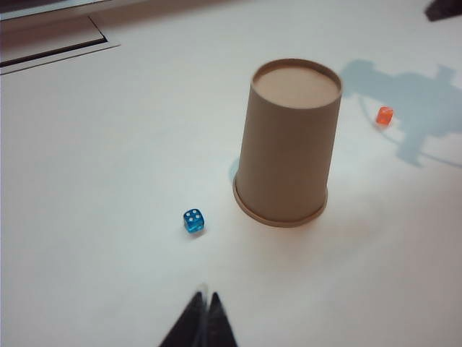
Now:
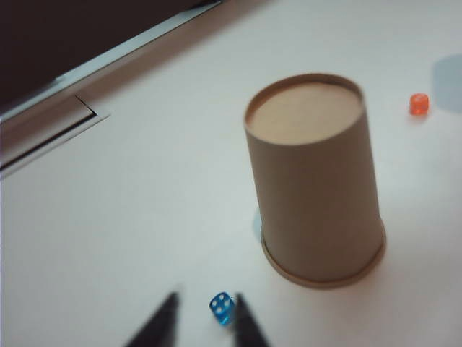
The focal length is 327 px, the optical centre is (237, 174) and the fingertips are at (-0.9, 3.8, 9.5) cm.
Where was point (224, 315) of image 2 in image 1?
[194, 224]
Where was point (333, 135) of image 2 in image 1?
[314, 107]
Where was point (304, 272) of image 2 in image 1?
[260, 209]
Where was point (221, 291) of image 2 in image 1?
[195, 208]
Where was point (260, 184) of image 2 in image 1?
[248, 133]
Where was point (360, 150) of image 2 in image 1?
[328, 125]
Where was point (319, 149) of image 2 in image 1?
[301, 115]
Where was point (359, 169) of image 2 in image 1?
[323, 140]
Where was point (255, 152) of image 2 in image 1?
[253, 105]
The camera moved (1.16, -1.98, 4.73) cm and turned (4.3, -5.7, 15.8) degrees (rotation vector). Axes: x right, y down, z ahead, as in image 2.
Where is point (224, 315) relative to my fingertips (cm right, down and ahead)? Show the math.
In image 1: (194, 224)
Lens distortion: small
Corrected for the turn = (194, 224) rotated by (-4.3, 5.7, -15.8) degrees = (245, 254)
Parallax in y = 254 - 315 = -61 px
Pixels from centre = 254 - 174 = 80 px
Depth = (focal length * move down - pixels from centre * move ahead) / parallax = (327 * (-1.98) - 80 * 4.73) / (-61) = (-647.46 - 378.4) / (-61) = -1025.86 / (-61) = 16.8 cm
Right of the camera = (x - centre x) * depth / focal length = (224 - 237) * 16.8 / 327 = -0.7 cm
Down from the camera = (y - centre y) * depth / focal length = (315 - 174) * 16.8 / 327 = 7.2 cm
Offset = (right, down, depth) - fingertips = (-0.7, 7.2, 16.8) - (-0.9, 3.8, 9.5) = (0.2, 3.4, 7.3) cm
Between the fingers? no
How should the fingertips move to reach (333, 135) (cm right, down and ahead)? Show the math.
In image 1: (314, 107)
Lens distortion: small
Corrected for the turn = (314, 107) rotated by (-4.3, 5.7, -15.8) degrees = (329, 108)
Parallax in y = 108 - 135 = -27 px
Pixels from centre = 108 - 174 = -66 px
Depth = (focal length * move down - pixels from centre * move ahead) / parallax = (327 * (-1.98) - (-66) * 4.73) / (-27) = (-647.46 - (-312.18)) / (-27) = -335.28 / (-27) = 12.4 cm
Right of the camera = (x - centre x) * depth / focal length = (333 - 237) * 12.4 / 327 = 3.6 cm
Down from the camera = (y - centre y) * depth / focal length = (135 - 174) * 12.4 / 327 = -1.5 cm
Offset = (right, down, depth) - fingertips = (3.6, -1.5, 12.4) - (-0.9, 3.8, 9.5) = (4.5, -5.3, 2.9) cm
Between the fingers? no
